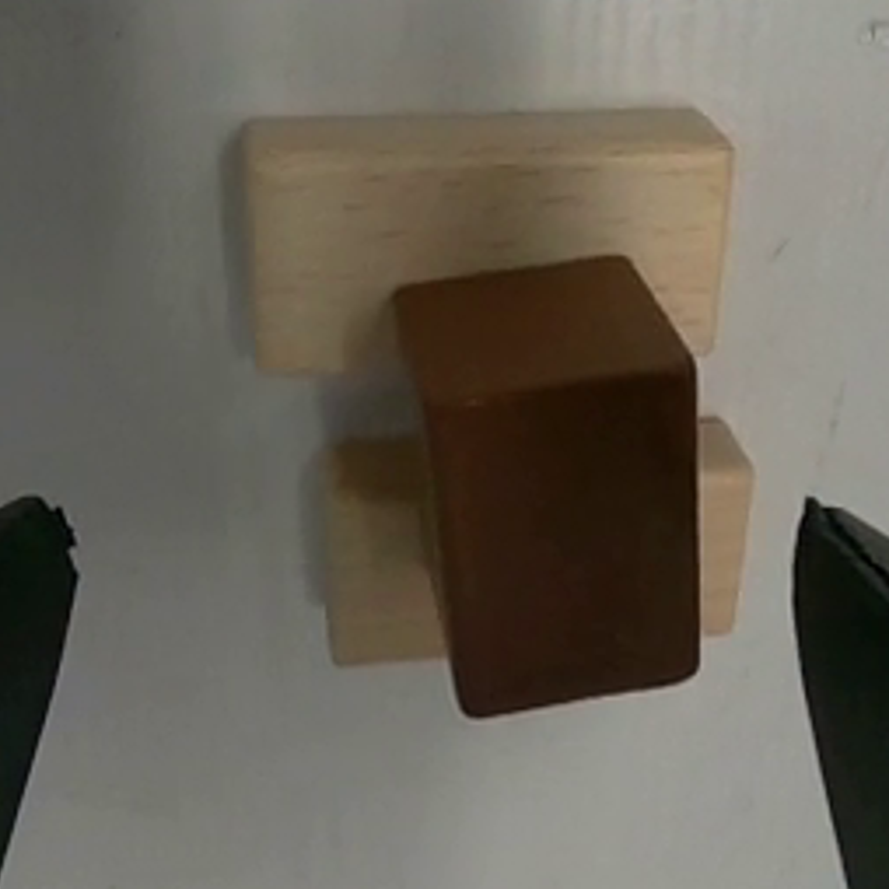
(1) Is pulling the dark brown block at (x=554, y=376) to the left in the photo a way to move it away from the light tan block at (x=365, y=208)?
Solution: no
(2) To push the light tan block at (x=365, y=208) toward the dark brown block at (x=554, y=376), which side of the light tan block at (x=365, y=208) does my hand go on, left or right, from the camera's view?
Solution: left
